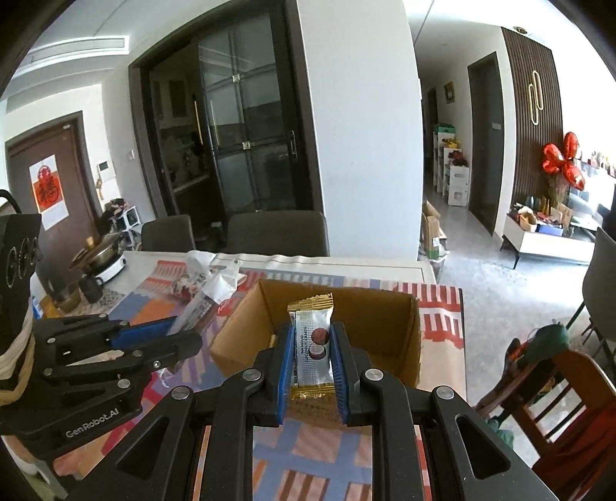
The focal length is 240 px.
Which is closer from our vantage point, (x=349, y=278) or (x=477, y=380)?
(x=349, y=278)

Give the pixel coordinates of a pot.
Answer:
(102, 254)

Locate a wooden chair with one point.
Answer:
(554, 389)

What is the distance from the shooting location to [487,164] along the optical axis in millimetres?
2138

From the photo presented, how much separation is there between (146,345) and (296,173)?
1475 mm

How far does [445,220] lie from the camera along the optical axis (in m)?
2.57

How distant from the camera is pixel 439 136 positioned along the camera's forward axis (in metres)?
3.04

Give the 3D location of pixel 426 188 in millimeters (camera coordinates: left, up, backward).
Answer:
(-2014, 1345, -3677)

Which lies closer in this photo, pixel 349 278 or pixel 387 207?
pixel 349 278

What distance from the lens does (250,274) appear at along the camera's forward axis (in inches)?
25.11

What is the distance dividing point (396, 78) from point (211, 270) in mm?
1258

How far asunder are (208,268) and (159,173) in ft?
6.02

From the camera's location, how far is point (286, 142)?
134.1 centimetres

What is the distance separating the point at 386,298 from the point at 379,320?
0.04m

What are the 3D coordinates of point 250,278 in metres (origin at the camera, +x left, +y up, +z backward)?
(0.166, -0.037, -0.630)

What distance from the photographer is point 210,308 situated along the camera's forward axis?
0.473 ft

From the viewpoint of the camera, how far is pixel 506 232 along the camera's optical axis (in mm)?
1701

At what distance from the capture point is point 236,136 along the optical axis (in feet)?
4.60

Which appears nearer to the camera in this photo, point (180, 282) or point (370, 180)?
point (180, 282)
